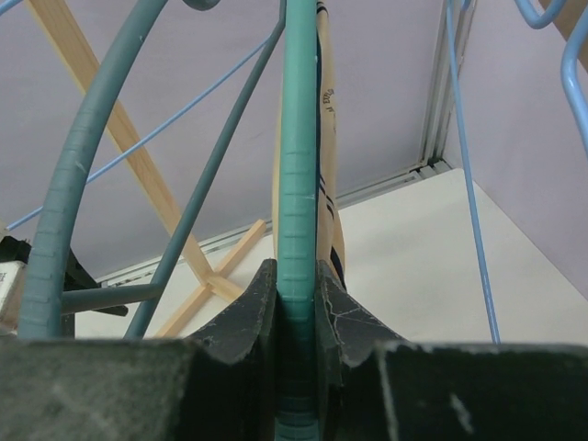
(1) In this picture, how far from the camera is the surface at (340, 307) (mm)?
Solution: Around 96 mm
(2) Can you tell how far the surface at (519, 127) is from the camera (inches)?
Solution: Around 21.7 in
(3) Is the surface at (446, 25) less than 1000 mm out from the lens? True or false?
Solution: True
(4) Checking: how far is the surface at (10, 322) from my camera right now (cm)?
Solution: Around 23.3 cm
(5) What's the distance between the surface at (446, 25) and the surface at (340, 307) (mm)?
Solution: Around 607 mm
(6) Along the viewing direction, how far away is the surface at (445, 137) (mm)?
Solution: Around 726 mm
